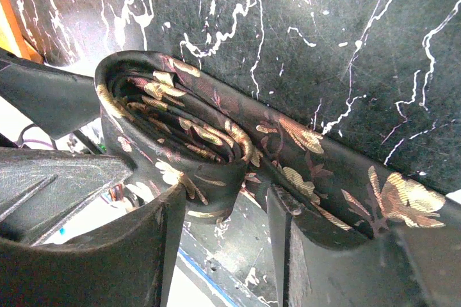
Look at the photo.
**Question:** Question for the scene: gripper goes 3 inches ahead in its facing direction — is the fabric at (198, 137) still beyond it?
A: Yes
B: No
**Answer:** B

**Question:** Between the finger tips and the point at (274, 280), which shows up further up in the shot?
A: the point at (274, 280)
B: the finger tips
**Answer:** B

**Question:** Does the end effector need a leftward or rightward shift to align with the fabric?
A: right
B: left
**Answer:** B

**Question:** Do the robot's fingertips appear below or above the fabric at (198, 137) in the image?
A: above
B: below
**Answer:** B

